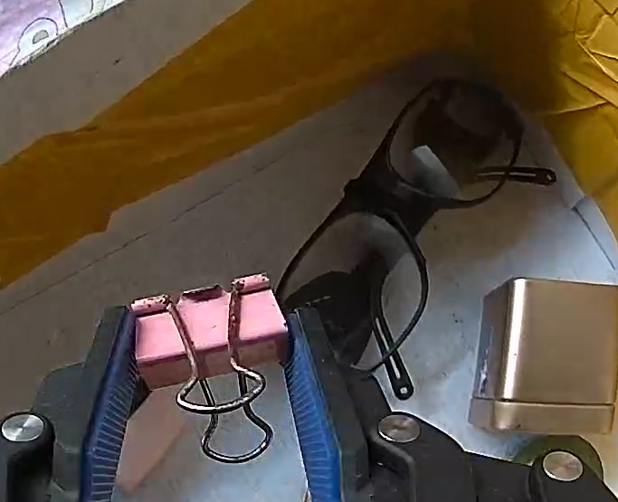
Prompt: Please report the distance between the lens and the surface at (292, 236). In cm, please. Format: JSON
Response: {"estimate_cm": 23.2}

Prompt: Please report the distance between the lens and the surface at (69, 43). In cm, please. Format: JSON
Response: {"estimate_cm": 12.7}

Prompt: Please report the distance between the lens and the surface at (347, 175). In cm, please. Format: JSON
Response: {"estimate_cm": 23.7}

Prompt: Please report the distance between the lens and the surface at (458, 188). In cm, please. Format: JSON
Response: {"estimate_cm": 22.7}

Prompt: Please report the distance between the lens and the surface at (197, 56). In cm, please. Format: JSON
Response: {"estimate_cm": 15.9}

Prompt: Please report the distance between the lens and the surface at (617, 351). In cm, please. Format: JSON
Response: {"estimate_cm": 17.0}

